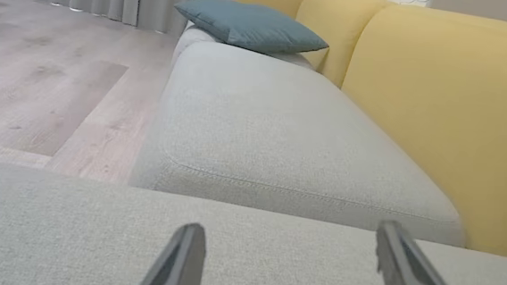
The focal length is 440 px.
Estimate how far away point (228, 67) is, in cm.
115.0
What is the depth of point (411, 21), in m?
1.286
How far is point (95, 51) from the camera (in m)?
2.374
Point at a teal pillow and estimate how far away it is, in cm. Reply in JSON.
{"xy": [253, 28], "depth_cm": 164.7}
